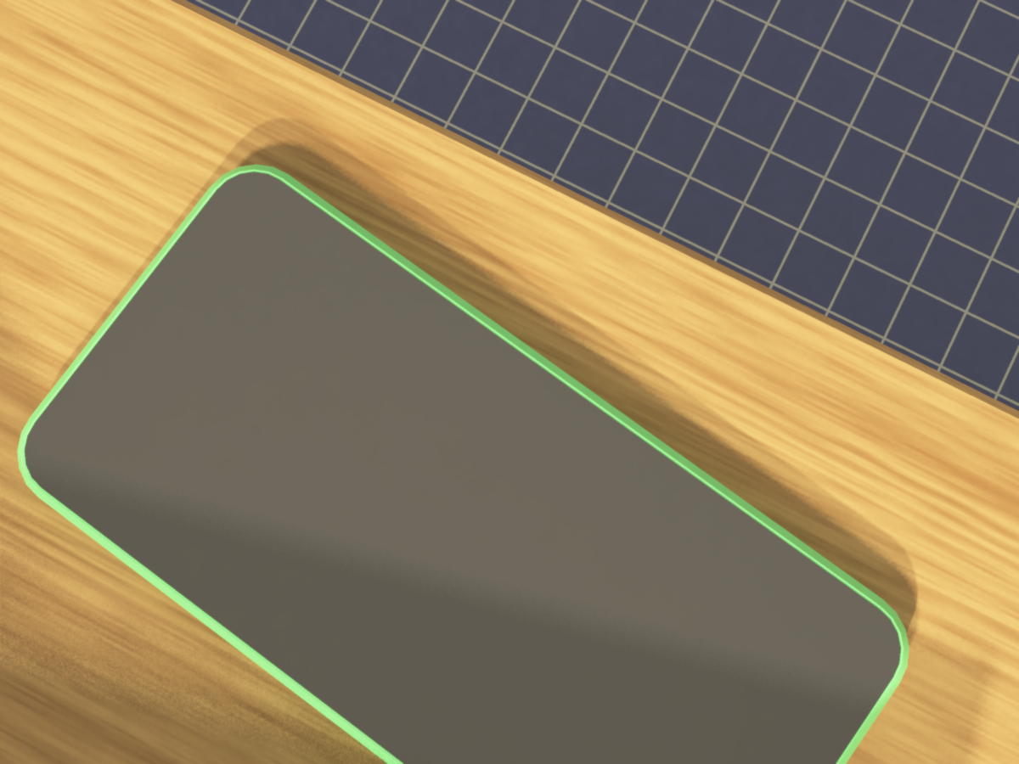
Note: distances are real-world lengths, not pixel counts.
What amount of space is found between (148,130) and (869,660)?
170mm

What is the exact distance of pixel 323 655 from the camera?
0.655 ft

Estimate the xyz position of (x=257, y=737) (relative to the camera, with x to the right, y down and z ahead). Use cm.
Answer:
(-4.7, 6.6, 20.6)

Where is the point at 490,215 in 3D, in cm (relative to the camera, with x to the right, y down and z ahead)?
(-0.4, -3.3, 21.8)

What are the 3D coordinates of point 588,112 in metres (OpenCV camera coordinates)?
(0.072, -0.244, 1.009)

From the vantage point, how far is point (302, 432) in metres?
0.20

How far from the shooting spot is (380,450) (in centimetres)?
20.4

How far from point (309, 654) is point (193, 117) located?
10.7 cm

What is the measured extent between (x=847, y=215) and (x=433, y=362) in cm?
86.2

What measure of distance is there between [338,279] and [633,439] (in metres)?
0.06

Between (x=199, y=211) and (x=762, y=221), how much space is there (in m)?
0.84

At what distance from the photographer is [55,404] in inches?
8.10

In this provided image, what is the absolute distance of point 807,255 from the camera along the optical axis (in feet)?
3.25

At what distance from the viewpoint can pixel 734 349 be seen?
0.703 feet

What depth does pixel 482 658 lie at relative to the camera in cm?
19.9

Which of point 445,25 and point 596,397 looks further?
point 445,25

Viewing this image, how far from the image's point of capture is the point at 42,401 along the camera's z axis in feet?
0.68

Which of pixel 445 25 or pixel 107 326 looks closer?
pixel 107 326

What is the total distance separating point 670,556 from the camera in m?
0.20

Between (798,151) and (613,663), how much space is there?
87.8 centimetres
